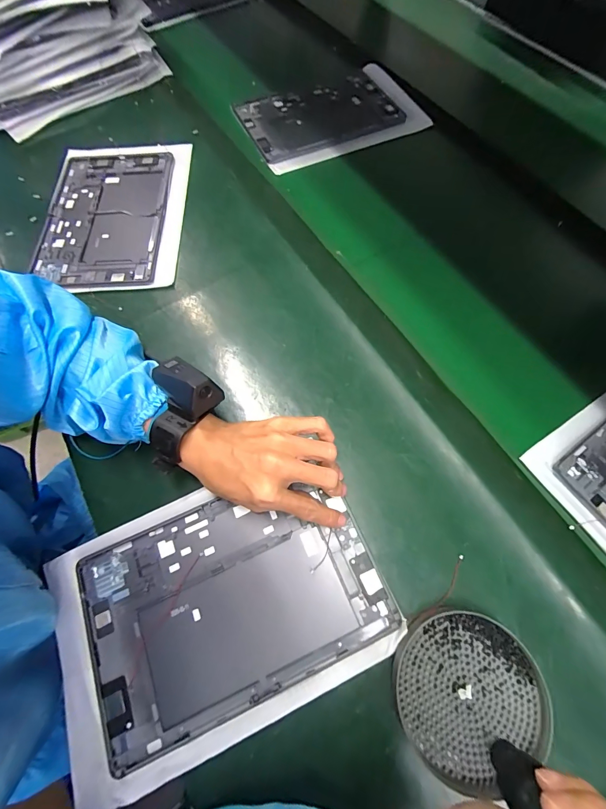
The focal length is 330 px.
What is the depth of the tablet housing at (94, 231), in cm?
47.1
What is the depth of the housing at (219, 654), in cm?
29.5
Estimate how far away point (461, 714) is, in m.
0.251
